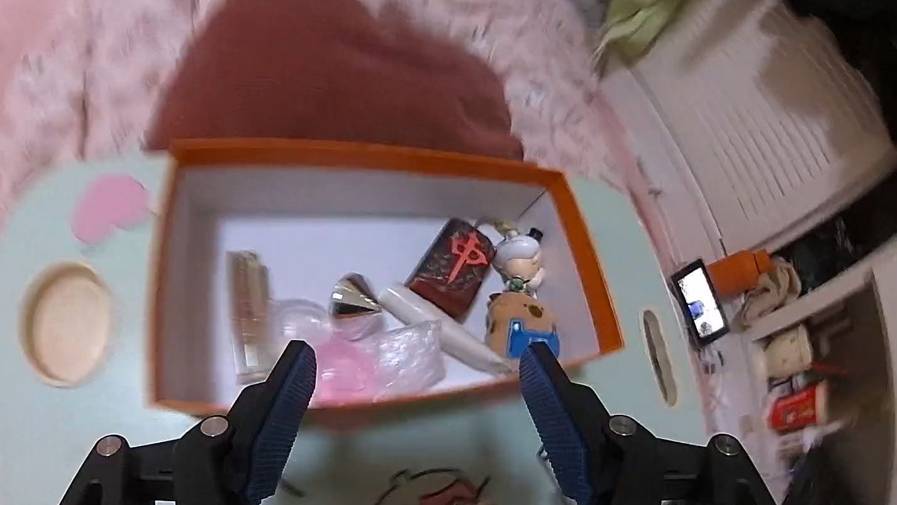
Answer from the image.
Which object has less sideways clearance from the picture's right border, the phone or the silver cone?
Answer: The phone.
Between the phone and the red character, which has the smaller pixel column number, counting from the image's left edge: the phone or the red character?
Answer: The red character.
